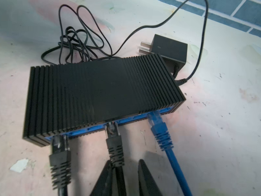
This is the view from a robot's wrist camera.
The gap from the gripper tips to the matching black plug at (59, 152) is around 5.1 cm.
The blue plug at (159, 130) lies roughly 4.4 cm from the fingertips.
